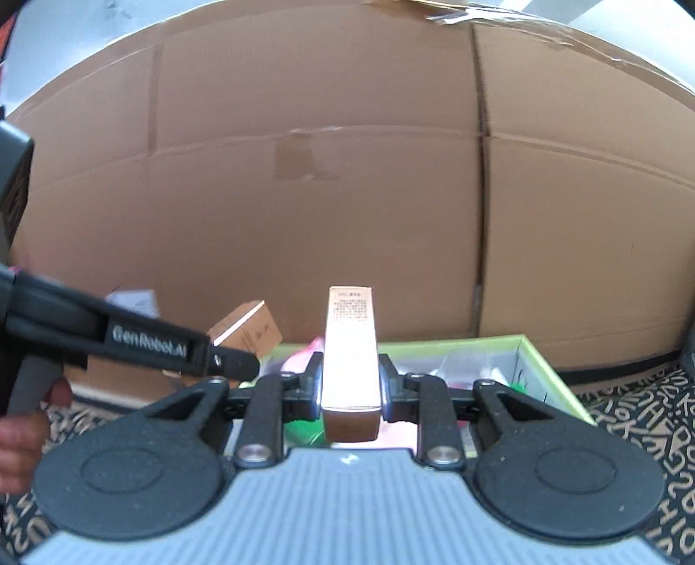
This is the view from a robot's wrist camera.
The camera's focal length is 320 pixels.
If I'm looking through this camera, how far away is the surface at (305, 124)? 26 centimetres
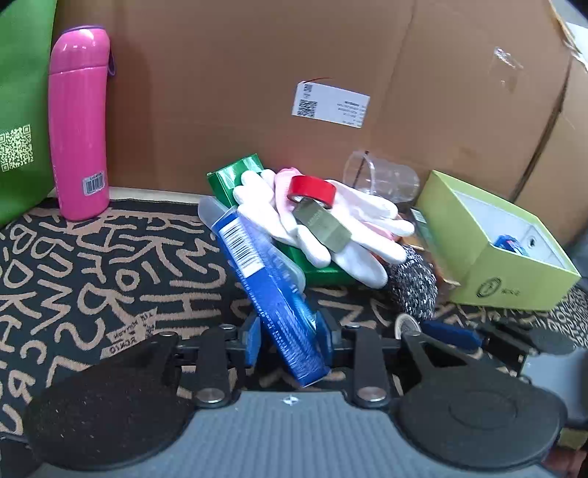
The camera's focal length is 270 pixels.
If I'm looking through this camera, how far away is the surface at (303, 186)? 25 centimetres
